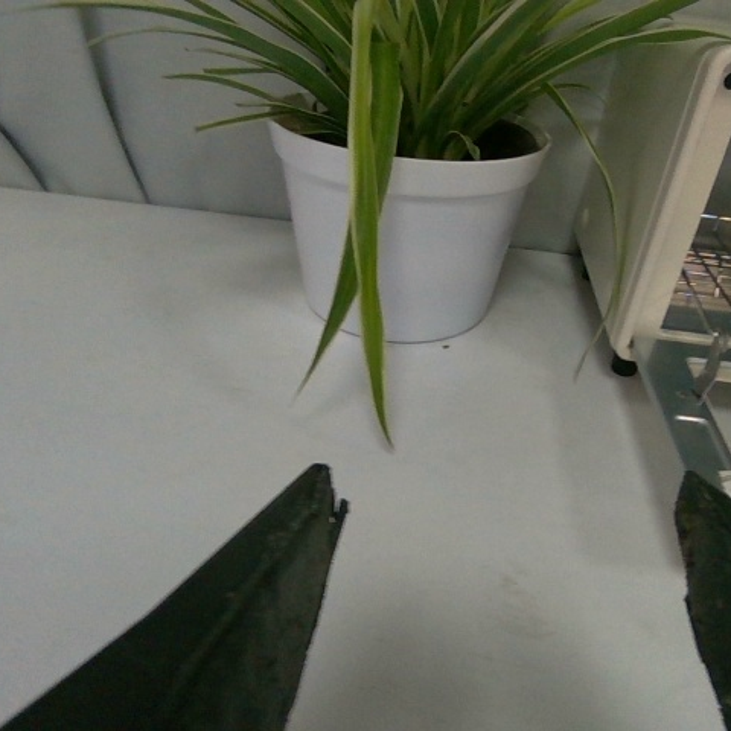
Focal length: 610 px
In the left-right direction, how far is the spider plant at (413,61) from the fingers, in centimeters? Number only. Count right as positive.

-2.6

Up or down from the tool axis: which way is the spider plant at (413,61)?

up

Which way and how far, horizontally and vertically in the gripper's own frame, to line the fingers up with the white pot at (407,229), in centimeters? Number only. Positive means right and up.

[-3.0, -3.6]

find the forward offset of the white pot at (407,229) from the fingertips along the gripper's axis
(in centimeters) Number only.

26.5

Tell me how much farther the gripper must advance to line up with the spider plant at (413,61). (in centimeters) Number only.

30.8

